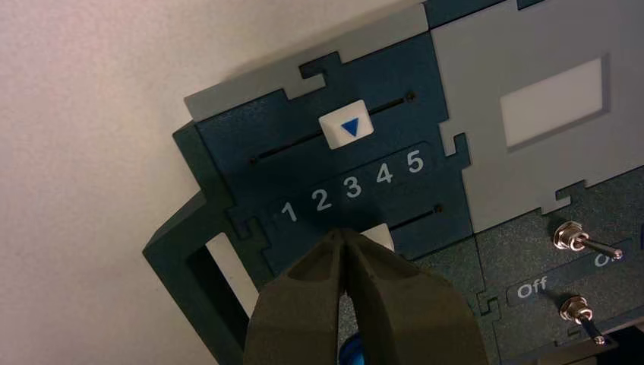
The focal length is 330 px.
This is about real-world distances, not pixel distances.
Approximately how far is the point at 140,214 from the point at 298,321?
19.6 cm

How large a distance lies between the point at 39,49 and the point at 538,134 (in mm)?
269

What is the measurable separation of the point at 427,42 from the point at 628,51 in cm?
9.4

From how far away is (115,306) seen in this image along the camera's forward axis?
0.248 meters

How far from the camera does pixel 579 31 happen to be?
138mm

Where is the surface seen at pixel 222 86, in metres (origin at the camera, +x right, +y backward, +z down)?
(-0.037, -0.123, -0.037)

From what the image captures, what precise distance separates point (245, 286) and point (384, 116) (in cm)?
18.3

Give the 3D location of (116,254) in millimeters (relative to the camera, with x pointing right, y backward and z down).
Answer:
(-146, -233, 50)

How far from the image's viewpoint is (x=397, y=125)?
5.46 inches

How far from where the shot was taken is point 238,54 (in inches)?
7.90

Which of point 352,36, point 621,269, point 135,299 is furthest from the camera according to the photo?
point 135,299

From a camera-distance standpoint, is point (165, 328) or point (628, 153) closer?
point (628, 153)

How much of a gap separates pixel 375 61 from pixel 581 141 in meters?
0.110

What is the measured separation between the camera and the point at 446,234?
0.530 feet

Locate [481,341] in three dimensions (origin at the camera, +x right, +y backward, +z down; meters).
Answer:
(0.034, -0.070, 0.034)

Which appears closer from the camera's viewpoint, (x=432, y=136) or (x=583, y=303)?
(x=432, y=136)

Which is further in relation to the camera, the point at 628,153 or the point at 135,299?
the point at 135,299

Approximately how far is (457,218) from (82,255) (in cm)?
24.7

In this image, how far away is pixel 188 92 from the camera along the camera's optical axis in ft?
0.668

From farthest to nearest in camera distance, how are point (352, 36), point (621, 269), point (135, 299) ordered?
point (135, 299)
point (621, 269)
point (352, 36)

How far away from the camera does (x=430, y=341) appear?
0.069m

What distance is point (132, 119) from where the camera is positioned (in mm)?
204

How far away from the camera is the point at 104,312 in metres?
0.248
